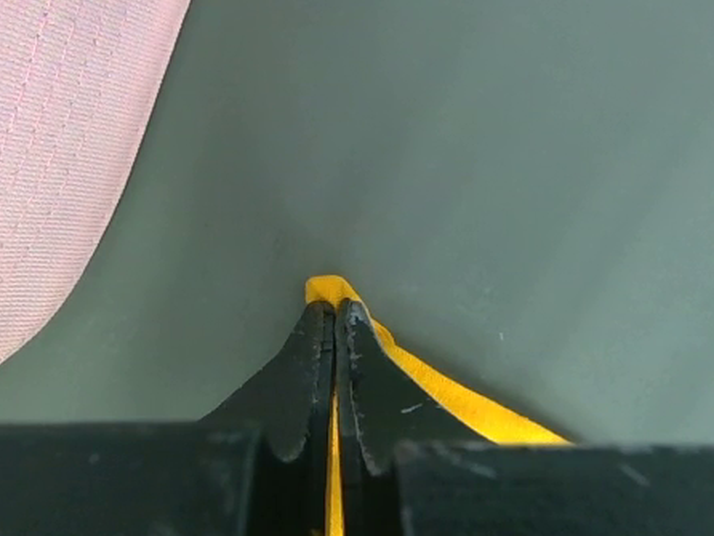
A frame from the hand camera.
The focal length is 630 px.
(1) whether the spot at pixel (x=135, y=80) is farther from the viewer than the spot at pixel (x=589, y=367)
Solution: Nope.
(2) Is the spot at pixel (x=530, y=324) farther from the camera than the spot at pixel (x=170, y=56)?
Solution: Yep.
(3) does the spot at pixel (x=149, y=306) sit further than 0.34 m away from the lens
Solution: Nope.
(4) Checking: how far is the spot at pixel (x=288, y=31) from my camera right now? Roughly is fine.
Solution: 0.14 m.
